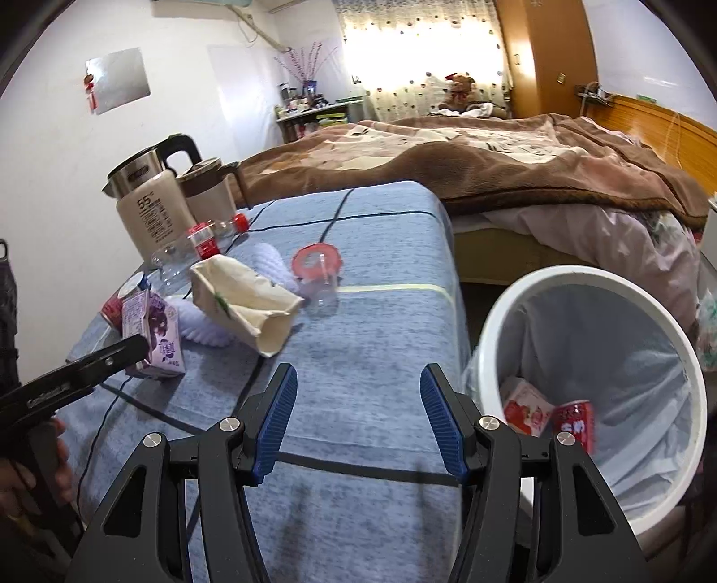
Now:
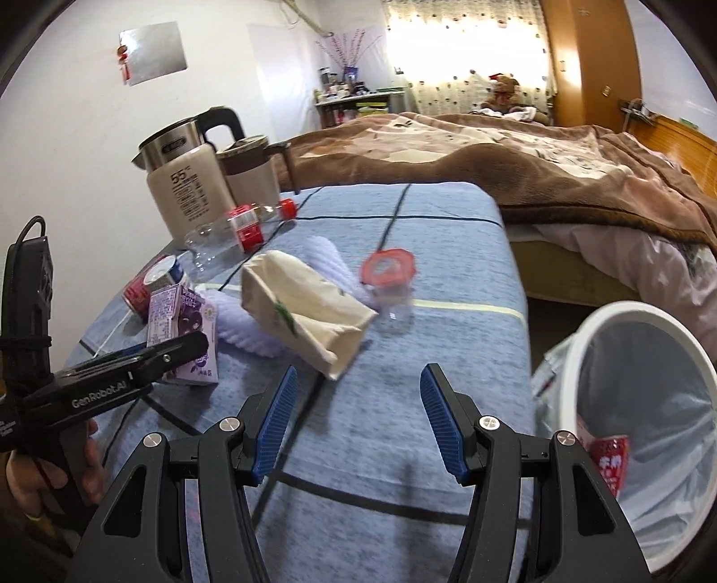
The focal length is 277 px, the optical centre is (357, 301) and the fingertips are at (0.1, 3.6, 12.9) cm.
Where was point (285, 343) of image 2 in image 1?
[231, 333]
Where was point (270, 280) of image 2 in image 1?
[213, 278]
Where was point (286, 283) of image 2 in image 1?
[226, 280]
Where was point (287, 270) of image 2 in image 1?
[227, 270]
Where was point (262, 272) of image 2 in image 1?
[206, 272]
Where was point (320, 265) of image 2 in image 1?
[260, 266]
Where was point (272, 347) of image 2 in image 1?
[221, 337]
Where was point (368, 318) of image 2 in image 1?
[295, 303]
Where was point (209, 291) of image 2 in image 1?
[173, 299]
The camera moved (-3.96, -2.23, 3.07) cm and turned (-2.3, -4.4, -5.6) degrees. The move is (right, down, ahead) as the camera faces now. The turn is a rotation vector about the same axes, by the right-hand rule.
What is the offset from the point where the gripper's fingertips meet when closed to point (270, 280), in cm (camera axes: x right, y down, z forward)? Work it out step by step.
Same point in image 1: (213, 278)
Lens distortion: too large to triangulate
Estimated depth ≈ 17.2 cm
Right of the camera ≈ -5.6 cm
Down from the camera ≈ -1.4 cm
From the fingertips = (right, down, depth) - fingertips = (-5.6, -1.4, 17.2) - (0.1, 3.6, 12.9) = (-5.7, -5.0, 4.3) cm
Would the fingertips close on that exact spot? no
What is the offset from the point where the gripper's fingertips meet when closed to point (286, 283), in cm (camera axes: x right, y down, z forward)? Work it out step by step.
Same point in image 1: (226, 280)
Lens distortion: too large to triangulate
Estimated depth ≈ 17.6 cm
Right of the camera = (x - centre x) × depth / focal length = (286 - 357) × 17.6 / 277 = -4.5 cm
Down from the camera = (y - centre y) × depth / focal length = (283 - 301) × 17.6 / 277 = -1.1 cm
From the fingertips = (right, down, depth) - fingertips = (-4.5, -1.1, 17.6) - (0.1, 3.6, 12.9) = (-4.6, -4.7, 4.7) cm
Would the fingertips close on that exact spot? no
